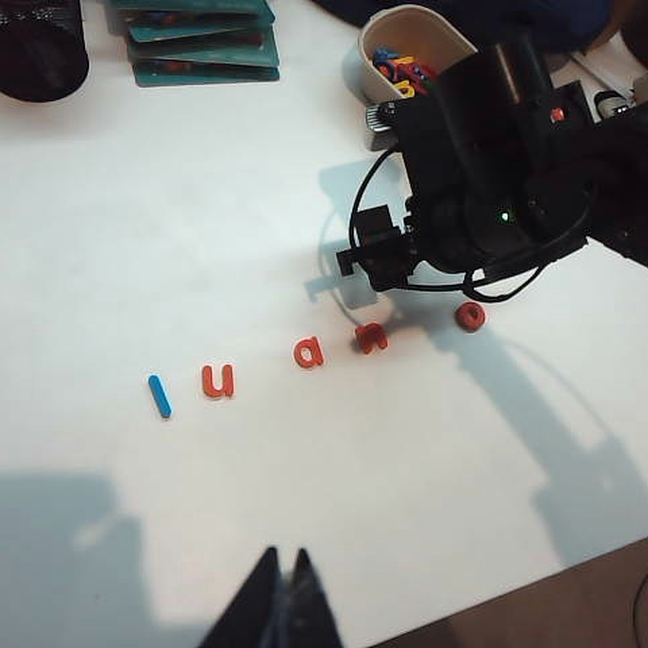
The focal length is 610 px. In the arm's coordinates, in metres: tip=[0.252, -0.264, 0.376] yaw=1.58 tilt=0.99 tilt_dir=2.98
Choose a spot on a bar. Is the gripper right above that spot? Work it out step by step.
Bar: pixel (159, 394)
Spot straight below the gripper: (188, 615)
Gap right in the picture: about -0.039 m
Gap up in the picture: about 0.139 m
Picture right, in the arm's axes = (cos(yaw), sin(yaw)) = (cos(1.58), sin(1.58)) = (-0.009, 1.000)
Picture up, in the arm's axes = (-sin(yaw), cos(yaw)) = (-1.000, -0.009)
Move = gap right * picture right + gap up * picture up = -0.039 * (-0.009, 1.000) + 0.139 * (-1.000, -0.009) = (-0.139, -0.040) m
Target = tip + move = (0.252, -0.264) + (-0.139, -0.040) = (0.113, -0.304) m
Distance to move = sqrt((-0.139)^2 + (-0.040)^2) = 0.145 m
Lined up (within 0.02 m)? 0.145 >= 0.02, so no
